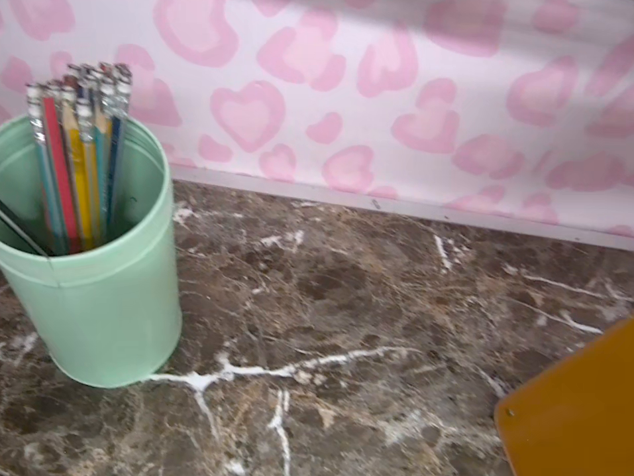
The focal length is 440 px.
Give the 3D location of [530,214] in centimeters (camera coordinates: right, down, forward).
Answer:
(23.9, -2.1, 53.8)

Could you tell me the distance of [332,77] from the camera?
0.42 metres

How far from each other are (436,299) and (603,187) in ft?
0.76

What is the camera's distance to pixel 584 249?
0.51 meters

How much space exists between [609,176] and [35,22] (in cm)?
56.7

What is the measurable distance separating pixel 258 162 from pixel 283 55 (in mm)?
115

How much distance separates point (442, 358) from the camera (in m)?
0.39

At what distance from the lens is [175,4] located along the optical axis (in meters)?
0.37

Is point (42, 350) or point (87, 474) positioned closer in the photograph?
point (87, 474)

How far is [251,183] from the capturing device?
0.47 meters

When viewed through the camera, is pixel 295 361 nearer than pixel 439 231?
Yes

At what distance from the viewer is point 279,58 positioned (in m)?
0.41

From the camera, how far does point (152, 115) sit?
443mm

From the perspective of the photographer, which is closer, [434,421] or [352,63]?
[434,421]

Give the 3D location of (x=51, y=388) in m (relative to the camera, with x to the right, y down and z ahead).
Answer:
(-0.199, 0.105, 0.304)

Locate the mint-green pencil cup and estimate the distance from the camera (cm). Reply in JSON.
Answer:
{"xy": [91, 282], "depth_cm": 21.3}

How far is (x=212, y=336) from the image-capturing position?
1.174ft

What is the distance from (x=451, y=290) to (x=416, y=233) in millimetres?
67
